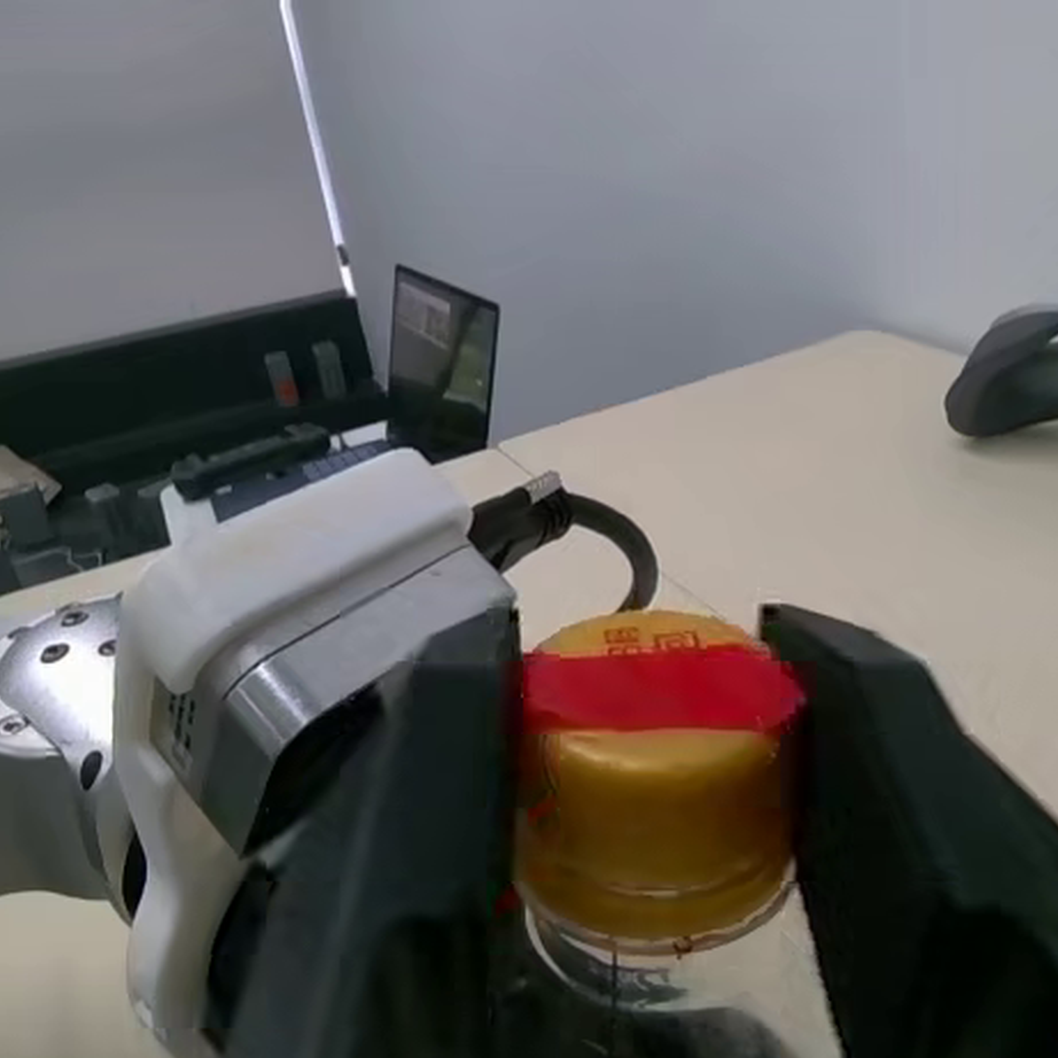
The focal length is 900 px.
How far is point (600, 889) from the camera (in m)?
0.084
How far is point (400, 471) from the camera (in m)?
0.121
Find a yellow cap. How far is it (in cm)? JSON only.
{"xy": [650, 792], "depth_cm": 7.9}
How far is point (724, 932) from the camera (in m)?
0.085
